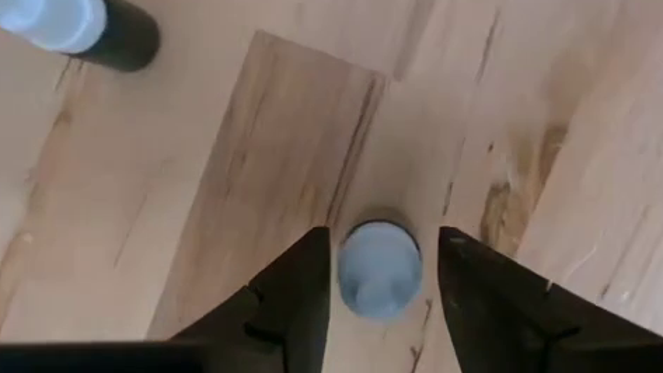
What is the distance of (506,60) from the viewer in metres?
0.12

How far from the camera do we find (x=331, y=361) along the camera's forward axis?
12.9 centimetres

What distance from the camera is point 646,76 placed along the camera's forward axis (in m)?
0.11

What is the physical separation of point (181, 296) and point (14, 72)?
0.275 feet

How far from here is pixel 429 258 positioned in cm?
12.3

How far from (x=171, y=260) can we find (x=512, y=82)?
107mm

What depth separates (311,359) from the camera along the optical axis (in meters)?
0.08

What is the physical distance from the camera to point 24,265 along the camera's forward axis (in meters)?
0.14

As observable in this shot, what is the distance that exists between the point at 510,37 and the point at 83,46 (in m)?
0.10

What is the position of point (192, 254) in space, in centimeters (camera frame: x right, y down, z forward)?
(-4.0, 1.9, 13.2)

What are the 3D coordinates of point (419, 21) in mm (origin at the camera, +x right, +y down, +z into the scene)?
(23, -44, 118)

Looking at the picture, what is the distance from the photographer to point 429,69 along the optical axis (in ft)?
0.39

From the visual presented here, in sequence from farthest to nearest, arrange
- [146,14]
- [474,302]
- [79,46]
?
[146,14] → [79,46] → [474,302]

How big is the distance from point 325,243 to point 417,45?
0.194 ft

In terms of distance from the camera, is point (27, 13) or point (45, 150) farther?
point (45, 150)

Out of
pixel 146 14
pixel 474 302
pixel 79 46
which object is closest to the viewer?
pixel 474 302

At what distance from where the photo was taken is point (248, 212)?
0.13 meters

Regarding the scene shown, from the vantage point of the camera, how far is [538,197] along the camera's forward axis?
0.12 metres

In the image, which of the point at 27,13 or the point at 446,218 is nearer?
the point at 27,13

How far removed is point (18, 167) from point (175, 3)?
0.07 meters

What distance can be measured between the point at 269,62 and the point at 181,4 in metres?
0.03

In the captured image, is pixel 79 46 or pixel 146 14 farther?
pixel 146 14

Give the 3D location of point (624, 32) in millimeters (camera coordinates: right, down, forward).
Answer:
(75, -39, 111)
